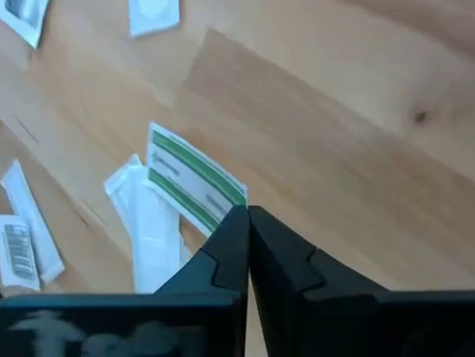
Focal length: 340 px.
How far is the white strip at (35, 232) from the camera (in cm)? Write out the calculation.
True size ≈ 8.9 cm
Opposite edges: (8, 169), (55, 277)
Size in the image = sqrt((55 - 8)^2 + (277 - 169)^2) = 118 px
Depth = focal length * true size / size in the image = 340 * 8.9 / 118 = 25.6 cm
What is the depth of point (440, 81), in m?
0.111
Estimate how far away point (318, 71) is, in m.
0.130
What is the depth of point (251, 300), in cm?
15.9
